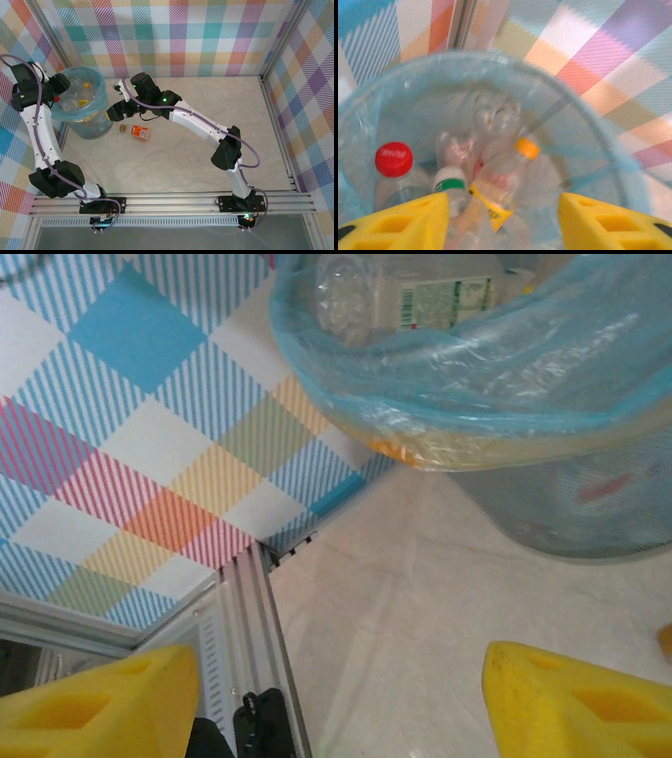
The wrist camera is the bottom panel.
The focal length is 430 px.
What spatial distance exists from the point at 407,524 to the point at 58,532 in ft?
1.38

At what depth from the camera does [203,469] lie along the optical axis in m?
0.52

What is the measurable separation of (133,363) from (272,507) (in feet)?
0.84

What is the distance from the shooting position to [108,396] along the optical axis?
1.391 ft

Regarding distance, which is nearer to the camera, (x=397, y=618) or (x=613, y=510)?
(x=613, y=510)

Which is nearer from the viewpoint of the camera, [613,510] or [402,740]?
[613,510]

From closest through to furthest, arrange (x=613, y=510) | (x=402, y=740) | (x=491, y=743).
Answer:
(x=613, y=510), (x=491, y=743), (x=402, y=740)

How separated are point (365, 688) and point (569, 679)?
38.1 centimetres

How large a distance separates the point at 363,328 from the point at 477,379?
0.278 feet

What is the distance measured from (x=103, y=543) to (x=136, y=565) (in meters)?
0.06

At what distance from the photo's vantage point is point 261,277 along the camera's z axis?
1.289 feet

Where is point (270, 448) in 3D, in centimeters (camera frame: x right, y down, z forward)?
(-8.1, -7.0, 52.6)

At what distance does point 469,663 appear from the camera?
374 mm

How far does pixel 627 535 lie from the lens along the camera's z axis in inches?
12.06

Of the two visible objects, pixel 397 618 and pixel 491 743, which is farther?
pixel 397 618

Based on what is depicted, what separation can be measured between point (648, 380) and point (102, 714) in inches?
7.60

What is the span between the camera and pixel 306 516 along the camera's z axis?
0.63 m

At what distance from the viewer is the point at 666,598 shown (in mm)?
314

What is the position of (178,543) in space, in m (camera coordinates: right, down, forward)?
(-0.217, 0.052, 0.588)

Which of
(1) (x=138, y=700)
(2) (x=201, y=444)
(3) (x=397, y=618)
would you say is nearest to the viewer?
(1) (x=138, y=700)

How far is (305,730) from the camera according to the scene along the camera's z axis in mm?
442

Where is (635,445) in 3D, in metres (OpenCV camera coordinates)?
(0.153, -0.031, 0.218)

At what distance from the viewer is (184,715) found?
0.279 feet
